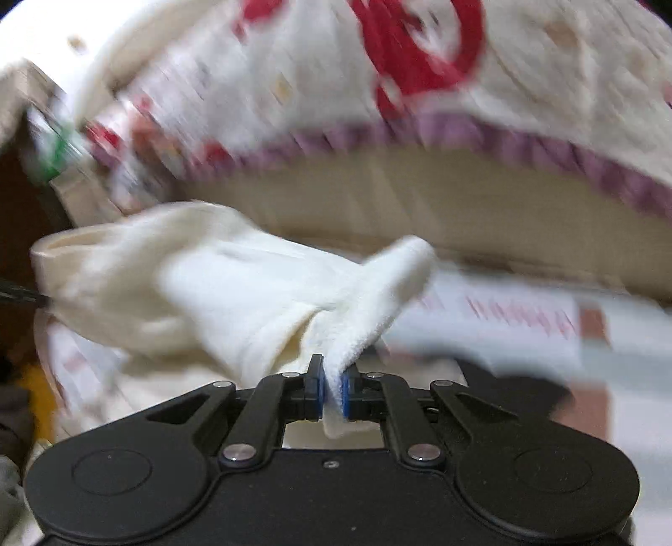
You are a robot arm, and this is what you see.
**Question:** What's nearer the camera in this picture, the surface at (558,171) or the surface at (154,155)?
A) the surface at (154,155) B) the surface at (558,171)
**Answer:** B)

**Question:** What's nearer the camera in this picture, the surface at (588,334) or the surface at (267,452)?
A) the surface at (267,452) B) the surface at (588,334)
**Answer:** A)

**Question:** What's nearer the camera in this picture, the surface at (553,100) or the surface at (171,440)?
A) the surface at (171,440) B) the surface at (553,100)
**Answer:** A)

